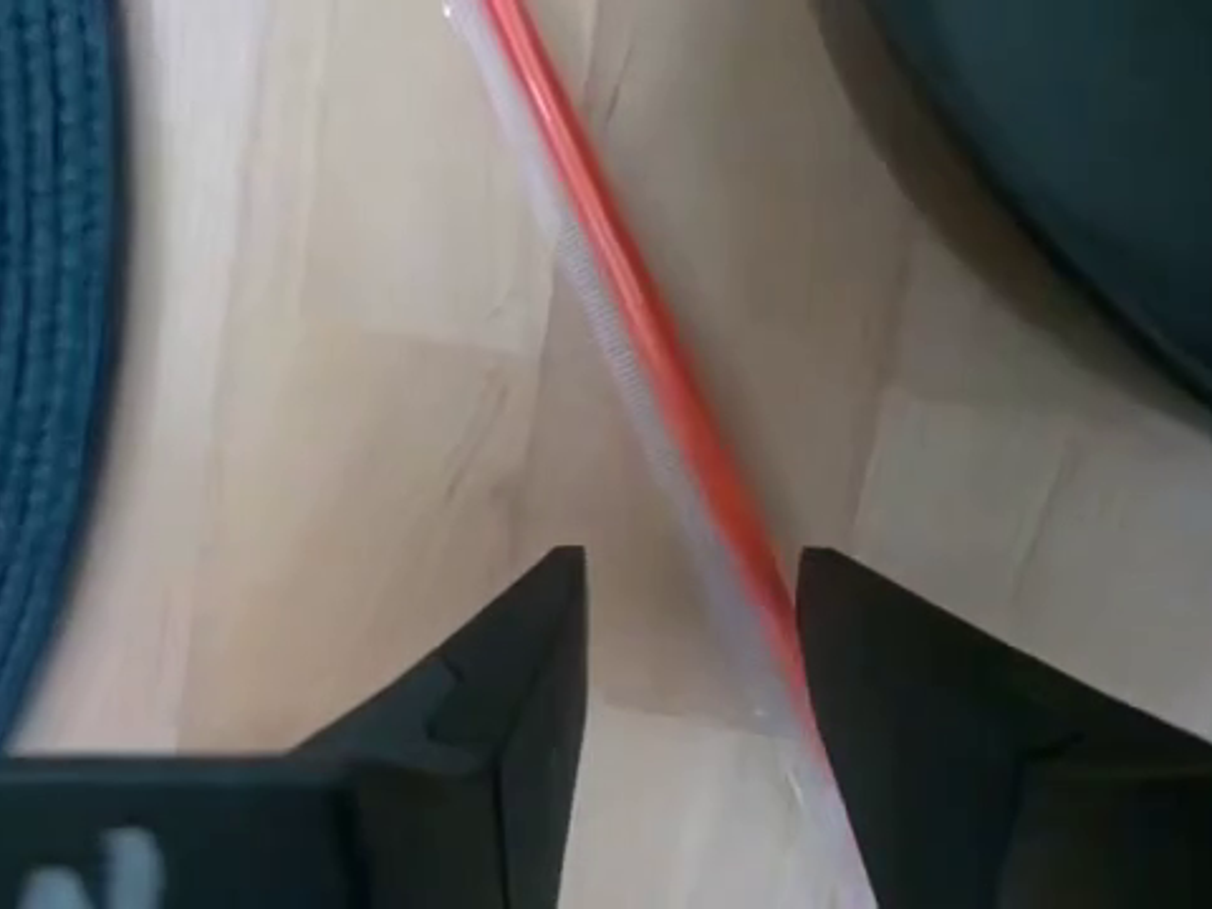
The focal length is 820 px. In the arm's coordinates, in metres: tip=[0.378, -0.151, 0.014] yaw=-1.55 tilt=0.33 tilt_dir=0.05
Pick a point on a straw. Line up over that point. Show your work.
Straw: pixel (655, 380)
Going straight down, the gripper lands at: (666, 559)
Error right in the picture ≈ -0.002 m
Error up in the picture ≈ 0.029 m
Picture right, in the arm's axes = (cos(yaw), sin(yaw)) = (cos(-1.55), sin(-1.55)) = (0.021, -1.000)
Picture up, in the arm's axes = (-sin(yaw), cos(yaw)) = (1.000, 0.021)
Move = error right * picture right + error up * picture up = -0.002 * (0.021, -1.000) + 0.029 * (1.000, 0.021) = (0.029, 0.003) m
Goal = tip + move = (0.378, -0.151) + (0.029, 0.003) = (0.407, -0.148) m
Distance to move = sqrt(0.029^2 + 0.003^2) = 0.029 m
Lined up before the move (within 0.02 m)? 0.029 >= 0.02, so no
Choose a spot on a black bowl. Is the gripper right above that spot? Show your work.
Black bowl: pixel (1210, 205)
Going straight down, the gripper lands at: (666, 559)
Error right in the picture ≈ 0.075 m
Error up in the picture ≈ 0.052 m
Picture right, in the arm's axes = (cos(yaw), sin(yaw)) = (cos(-1.55), sin(-1.55)) = (0.021, -1.000)
Picture up, in the arm's axes = (-sin(yaw), cos(yaw)) = (1.000, 0.021)
Move = error right * picture right + error up * picture up = 0.075 * (0.021, -1.000) + 0.052 * (1.000, 0.021) = (0.054, -0.074) m
Goal = tip + move = (0.378, -0.151) + (0.054, -0.074) = (0.432, -0.225) m
Distance to move = sqrt(0.054^2 + (-0.074)^2) = 0.092 m
Lined up (within 0.02 m)? 0.092 >= 0.02, so no
